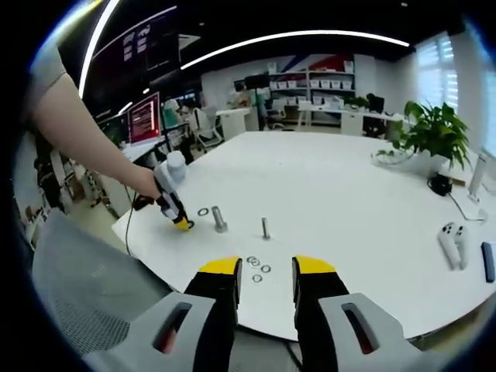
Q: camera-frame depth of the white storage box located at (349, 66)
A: 3572 millimeters
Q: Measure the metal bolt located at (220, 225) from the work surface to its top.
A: 63 millimeters
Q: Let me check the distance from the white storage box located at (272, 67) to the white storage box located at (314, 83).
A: 1624 millimeters
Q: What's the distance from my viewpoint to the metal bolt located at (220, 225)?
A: 378 millimeters
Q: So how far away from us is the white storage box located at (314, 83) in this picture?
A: 4396 millimeters
